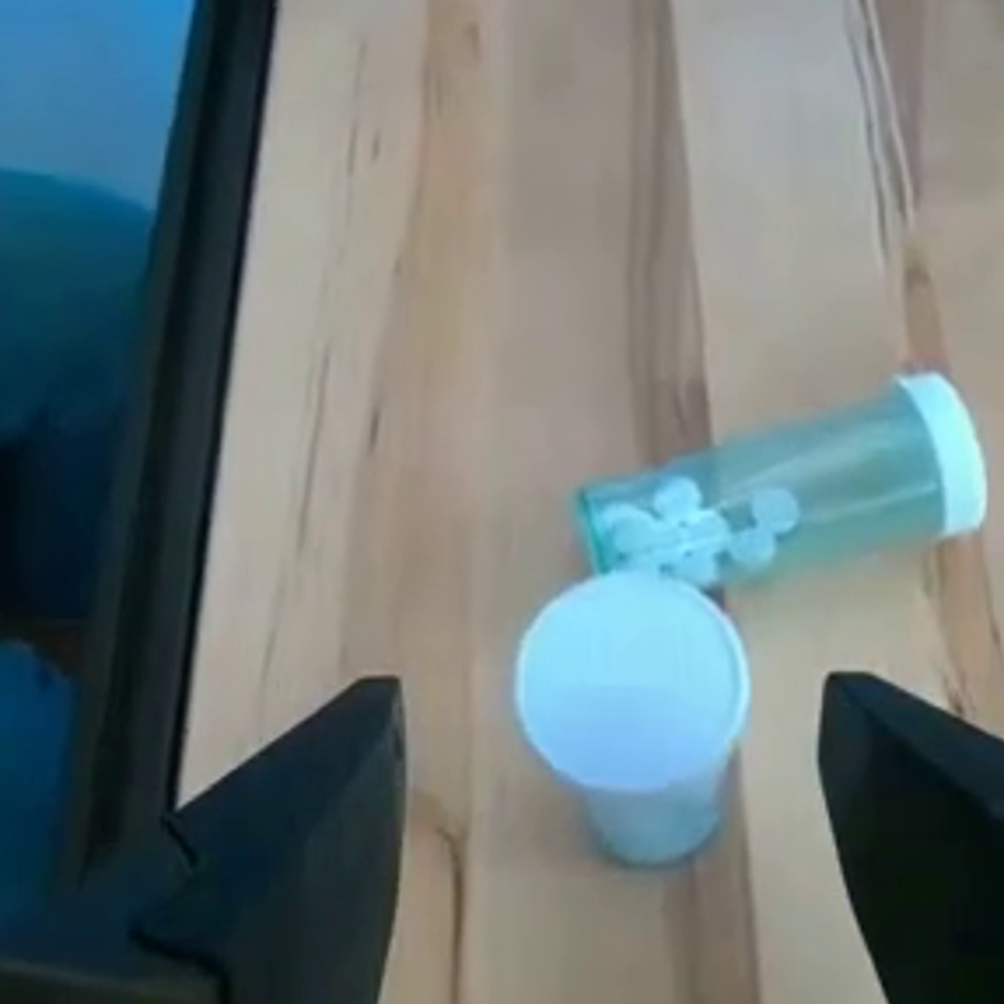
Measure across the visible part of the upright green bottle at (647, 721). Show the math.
Real size: about 2.5 cm
Endpoints: (515, 687), (736, 744)
Size in pixels = sqrt((736 - 515)^2 + (744 - 687)^2) = 228 px
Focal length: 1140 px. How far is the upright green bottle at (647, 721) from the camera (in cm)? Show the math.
Depth = focal length * real size / size in pixels = 1140 * 2.5 / 228 = 12.5 cm
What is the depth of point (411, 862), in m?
0.18
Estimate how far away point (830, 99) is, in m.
0.24
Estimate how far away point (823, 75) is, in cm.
24.0
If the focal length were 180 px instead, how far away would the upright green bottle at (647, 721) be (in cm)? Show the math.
Depth = focal length * real size / size in pixels = 180 * 2.5 / 228 = 2.0 cm
